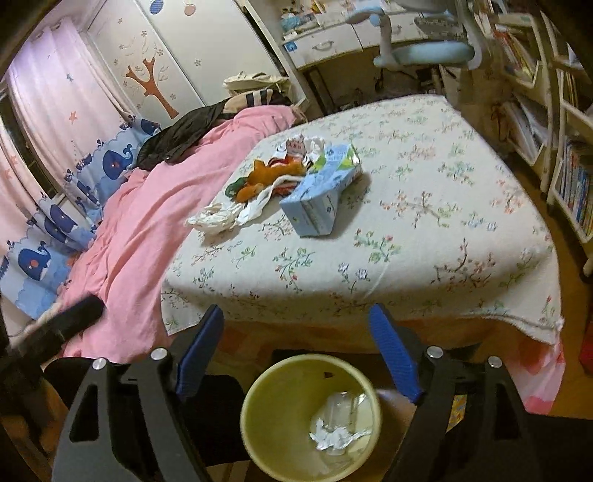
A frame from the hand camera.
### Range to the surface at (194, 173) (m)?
I'd say 0.512 metres.

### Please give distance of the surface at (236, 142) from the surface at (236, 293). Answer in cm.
Just about 53.2 centimetres.

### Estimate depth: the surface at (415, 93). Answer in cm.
It's 113.5 centimetres away.

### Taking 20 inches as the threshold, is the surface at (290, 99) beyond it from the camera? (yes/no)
Yes

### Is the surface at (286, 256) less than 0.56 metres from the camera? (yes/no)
Yes

